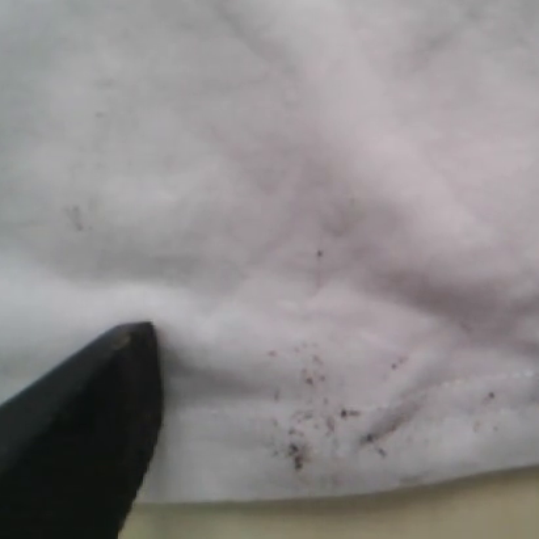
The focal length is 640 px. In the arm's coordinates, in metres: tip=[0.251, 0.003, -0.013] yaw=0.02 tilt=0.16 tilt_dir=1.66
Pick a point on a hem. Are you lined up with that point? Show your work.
Hem: pixel (472, 400)
Spot straight below the gripper: (373, 367)
Error right in the image ≈ 0.019 m
Error up in the image ≈ -0.007 m
Image right, in the arm's axes = (cos(yaw), sin(yaw)) = (cos(0.02), sin(0.02)) = (1.000, 0.020)
Image up, in the arm's axes = (-sin(yaw), cos(yaw)) = (-0.020, 1.000)
Move = error right × image right + error up × image up = 0.019 × (1.000, 0.020) + (-0.007) × (-0.020, 1.000) = (0.019, -0.007) m
New position = tip + move = (0.251, 0.003) + (0.019, -0.007) = (0.270, -0.004) m
Distance to move = √(0.019² + (-0.007)²) = 0.02025 m
Lined up (within 0.02 m)? 0.02025 ≥ 0.02, so no
